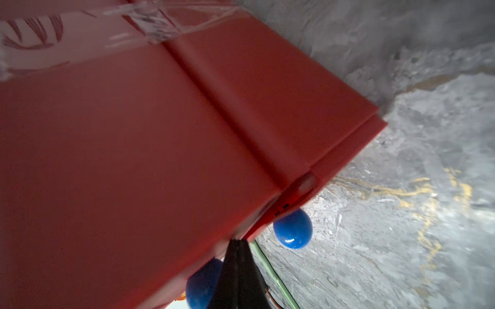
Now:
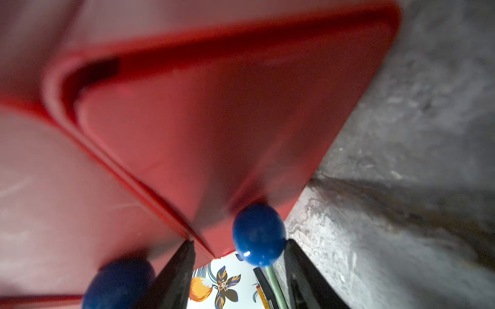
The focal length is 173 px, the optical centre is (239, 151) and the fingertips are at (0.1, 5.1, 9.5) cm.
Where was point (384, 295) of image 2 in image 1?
[358, 233]
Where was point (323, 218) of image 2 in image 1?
[318, 198]
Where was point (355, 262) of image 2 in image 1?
[340, 220]
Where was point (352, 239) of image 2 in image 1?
[339, 207]
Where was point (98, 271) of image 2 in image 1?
[188, 280]
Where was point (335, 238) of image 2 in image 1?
[327, 209]
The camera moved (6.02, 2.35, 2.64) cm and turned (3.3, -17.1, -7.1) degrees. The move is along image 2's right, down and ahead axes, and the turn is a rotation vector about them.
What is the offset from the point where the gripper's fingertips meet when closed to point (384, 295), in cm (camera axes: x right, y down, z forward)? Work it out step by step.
Match in image 1: (358, 233)
Lens distortion: small
Without the rotation = (358, 233) rotated by (-3.3, 17.1, 7.1) degrees = (447, 298)
Parallax in x = 447 - 384 = 63 px
Pixels from centre = 447 - 239 = 208 px
Depth = (focal length × move right - pixels from centre × move ahead) / parallax = (173 × 6.02 - 208 × 2.64) / 63 = (1041.46 - 549.12) / 63 = 492.34 / 63 = 7.8 cm
Right of the camera ≈ 6.5 cm
Down from the camera ≈ 6.1 cm
Offset = (right, down, depth) - fingertips = (6.5, 6.1, 7.8) - (0.1, 5.1, 9.5) = (6.4, 1.0, -1.7) cm
Between the fingers? no
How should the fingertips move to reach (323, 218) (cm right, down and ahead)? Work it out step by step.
Match in image 1: (318, 198)
Lens distortion: small
Without the rotation = (318, 198) rotated by (-3.3, 17.1, 7.1) degrees = (386, 236)
Parallax in x = 386 - 323 = 63 px
Pixels from centre = 386 - 239 = 147 px
Depth = (focal length × move right - pixels from centre × move ahead) / parallax = (173 × 6.02 - 147 × 2.64) / 63 = (1041.46 - 388.08) / 63 = 653.38 / 63 = 10.4 cm
Right of the camera ≈ 5.0 cm
Down from the camera ≈ 3.7 cm
Offset = (right, down, depth) - fingertips = (5.0, 3.7, 10.4) - (0.1, 5.1, 9.5) = (4.9, -1.4, 0.9) cm
Between the fingers? maybe
